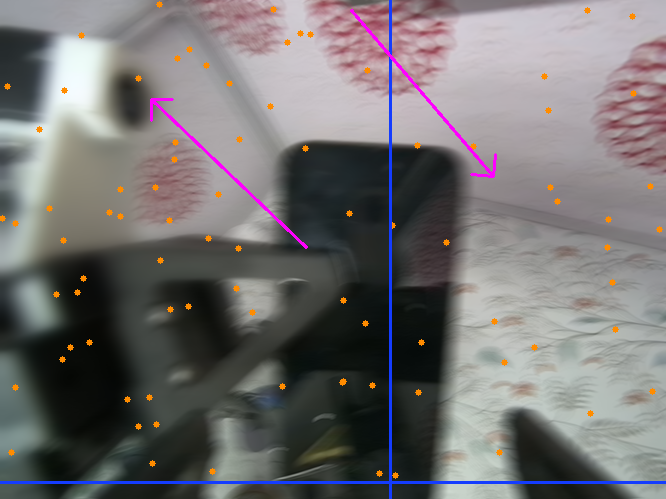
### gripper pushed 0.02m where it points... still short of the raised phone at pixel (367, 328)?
Yes.

